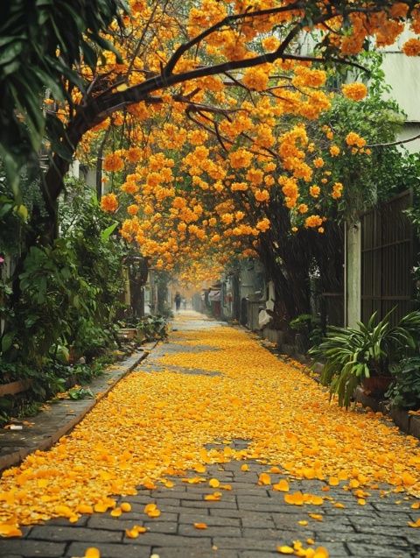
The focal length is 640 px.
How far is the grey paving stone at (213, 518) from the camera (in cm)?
393.9
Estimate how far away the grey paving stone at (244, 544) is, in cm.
355.9
